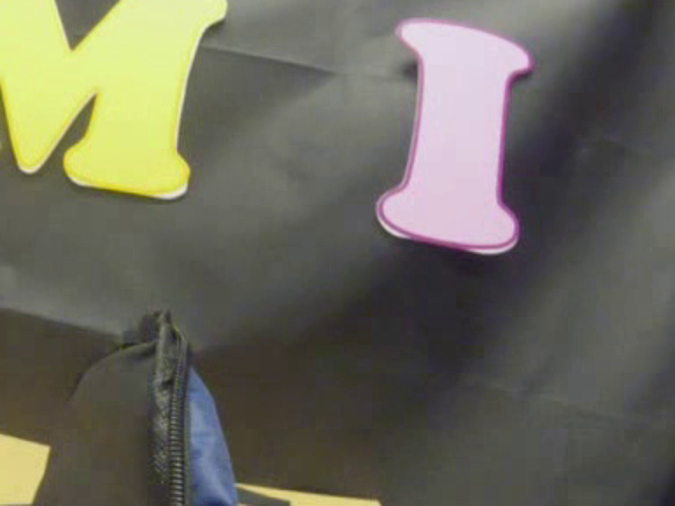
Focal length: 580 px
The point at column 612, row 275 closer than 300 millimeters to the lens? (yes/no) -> No
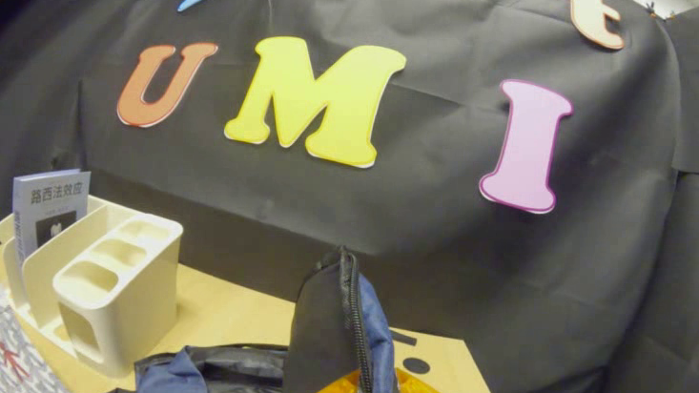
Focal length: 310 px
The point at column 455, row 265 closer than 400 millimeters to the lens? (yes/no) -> No
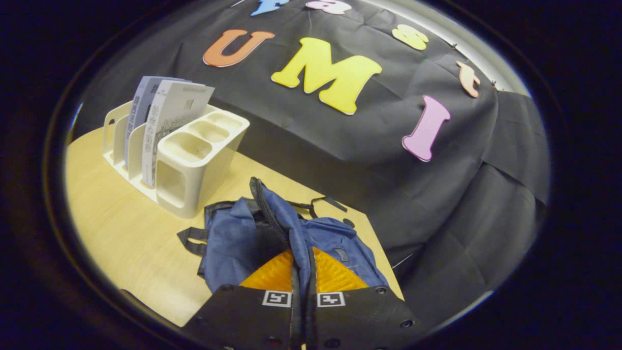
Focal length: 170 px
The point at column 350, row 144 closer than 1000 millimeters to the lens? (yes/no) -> Yes
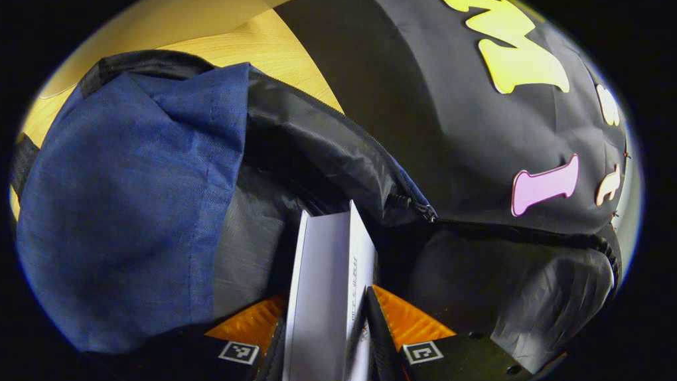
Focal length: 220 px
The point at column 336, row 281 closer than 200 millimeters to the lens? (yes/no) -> Yes
